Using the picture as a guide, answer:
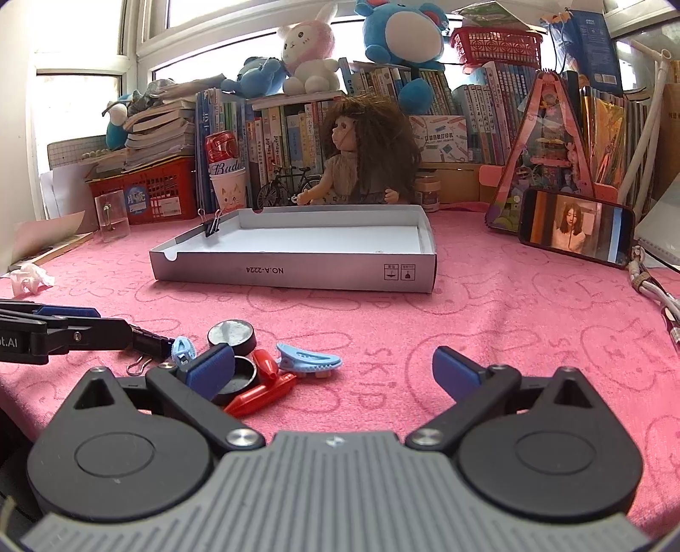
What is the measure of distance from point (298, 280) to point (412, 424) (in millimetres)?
177

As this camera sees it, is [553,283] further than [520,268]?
No

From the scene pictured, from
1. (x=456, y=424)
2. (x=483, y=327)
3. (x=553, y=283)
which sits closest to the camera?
(x=456, y=424)

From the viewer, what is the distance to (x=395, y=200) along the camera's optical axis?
0.501 meters

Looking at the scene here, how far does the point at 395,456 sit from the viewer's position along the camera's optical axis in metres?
0.050

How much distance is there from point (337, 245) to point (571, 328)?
290 millimetres

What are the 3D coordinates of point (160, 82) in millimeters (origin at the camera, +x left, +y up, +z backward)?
(514, 552, -706)

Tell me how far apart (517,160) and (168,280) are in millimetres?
483

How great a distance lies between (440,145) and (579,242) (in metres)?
0.352

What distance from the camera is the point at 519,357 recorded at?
0.577ft

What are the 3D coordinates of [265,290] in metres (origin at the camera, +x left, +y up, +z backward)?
(0.066, -0.019, -0.291)

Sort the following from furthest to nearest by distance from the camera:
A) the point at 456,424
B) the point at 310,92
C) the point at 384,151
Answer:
the point at 310,92 → the point at 384,151 → the point at 456,424

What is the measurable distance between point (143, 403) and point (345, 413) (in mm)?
104

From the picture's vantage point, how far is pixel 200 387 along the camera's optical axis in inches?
3.79

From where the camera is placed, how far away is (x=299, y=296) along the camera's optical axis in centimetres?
27.9

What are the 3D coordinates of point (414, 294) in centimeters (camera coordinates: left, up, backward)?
(-6.8, -2.1, -27.0)

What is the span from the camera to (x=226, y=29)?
2.325 feet

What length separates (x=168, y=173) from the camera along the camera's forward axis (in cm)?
65.9

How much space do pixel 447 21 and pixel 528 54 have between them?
0.764 ft

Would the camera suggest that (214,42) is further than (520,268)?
Yes

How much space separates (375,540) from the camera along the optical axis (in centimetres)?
3.2

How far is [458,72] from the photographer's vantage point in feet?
1.976

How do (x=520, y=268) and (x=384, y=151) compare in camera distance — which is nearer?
(x=520, y=268)
